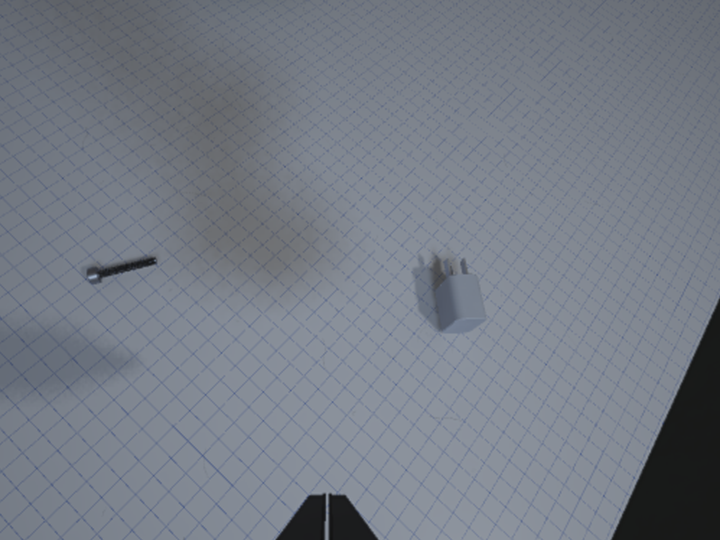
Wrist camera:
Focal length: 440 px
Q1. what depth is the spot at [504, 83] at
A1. about 44.3 centimetres

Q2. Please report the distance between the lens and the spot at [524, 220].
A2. about 37.6 centimetres

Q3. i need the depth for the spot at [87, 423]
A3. about 25.2 centimetres

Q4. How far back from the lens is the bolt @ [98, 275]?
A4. about 28.2 centimetres

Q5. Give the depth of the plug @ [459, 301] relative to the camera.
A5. about 29.3 centimetres

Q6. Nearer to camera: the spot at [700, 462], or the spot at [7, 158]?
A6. the spot at [7, 158]

